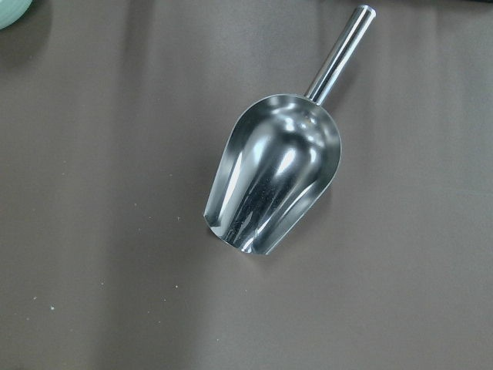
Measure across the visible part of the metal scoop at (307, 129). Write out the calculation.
Physical span: about 8.1 cm
Endpoints: (255, 103), (340, 146)
Apparent span = sqrt((340 - 255)^2 + (146 - 103)^2) = 95 px
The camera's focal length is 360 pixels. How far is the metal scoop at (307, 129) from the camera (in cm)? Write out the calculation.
Depth = focal length * physical span / apparent span = 360 * 8.1 / 95 = 30.7 cm
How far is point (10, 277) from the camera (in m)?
0.334
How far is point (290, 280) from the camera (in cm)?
32.9
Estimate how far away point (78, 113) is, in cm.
35.1
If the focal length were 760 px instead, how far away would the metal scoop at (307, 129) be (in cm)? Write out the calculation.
Depth = focal length * physical span / apparent span = 760 * 8.1 / 95 = 64.8 cm
